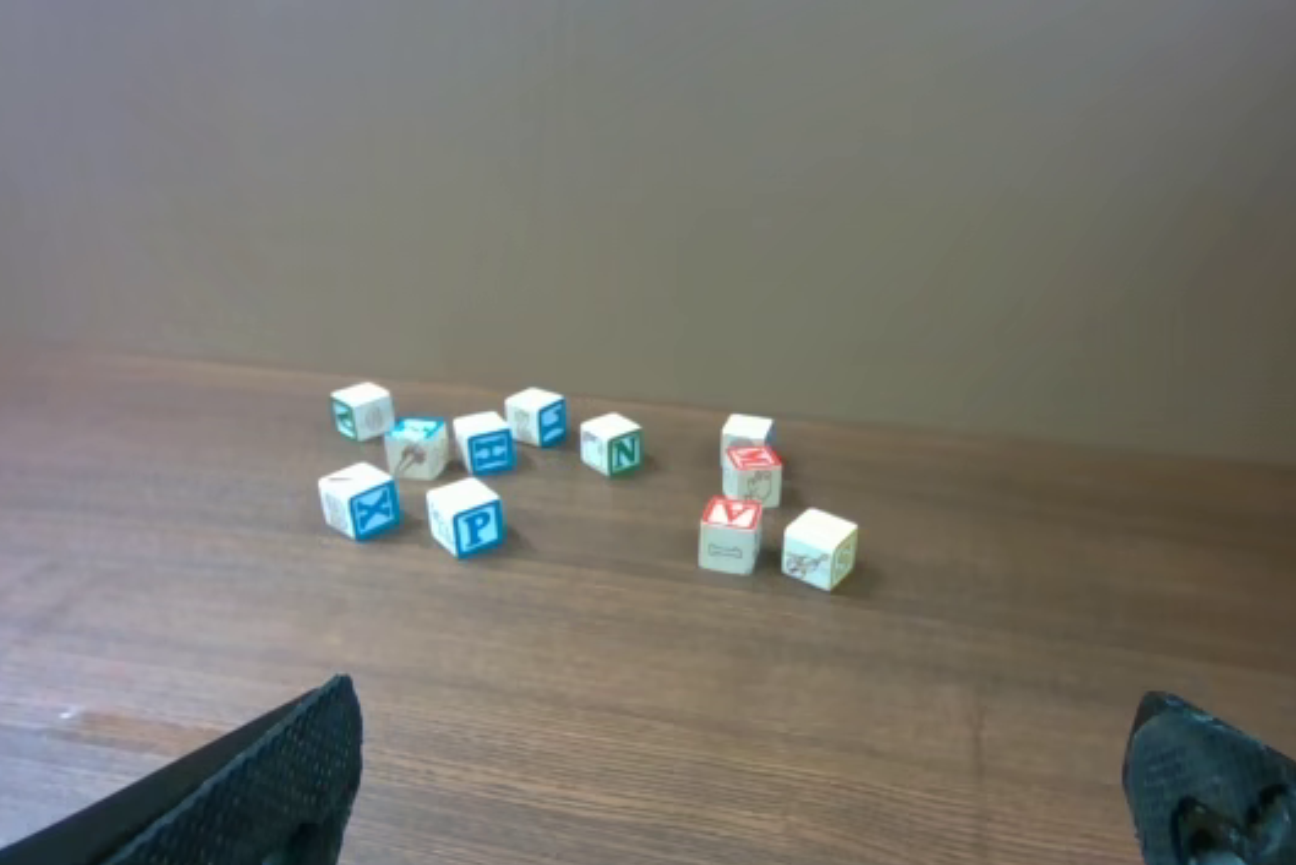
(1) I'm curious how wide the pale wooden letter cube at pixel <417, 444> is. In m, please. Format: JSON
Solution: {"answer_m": 0.039}
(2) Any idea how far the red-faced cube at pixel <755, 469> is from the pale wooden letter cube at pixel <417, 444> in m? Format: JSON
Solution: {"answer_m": 0.216}
